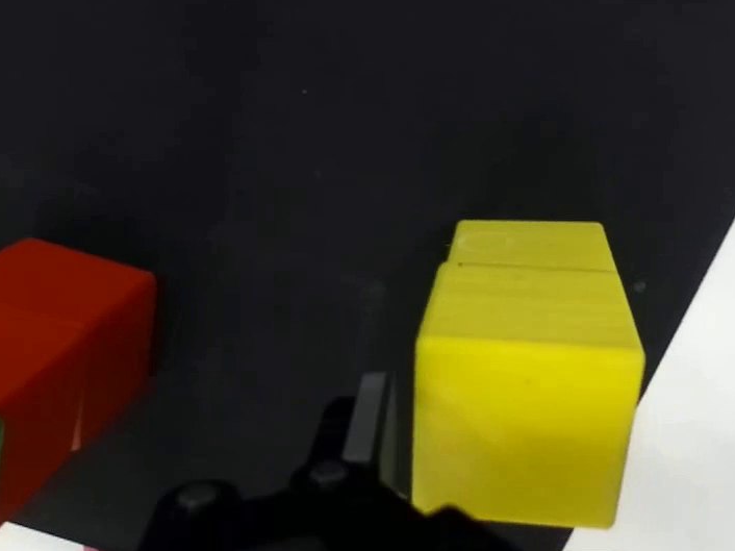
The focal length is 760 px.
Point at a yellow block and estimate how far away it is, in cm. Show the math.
Position in the image: (528, 347)
Edge pixels: (415, 365), (640, 378)
Size in the image = √((640 - 415)² + (378 - 365)²) = 225 px
Actual size ≈ 5.0 cm
Distance from the camera = focal length × actual size / size in the image = 760 × 5.0 / 225 = 16.9 cm
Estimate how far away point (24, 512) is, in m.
0.35
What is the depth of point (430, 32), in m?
0.24
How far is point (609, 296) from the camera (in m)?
0.19
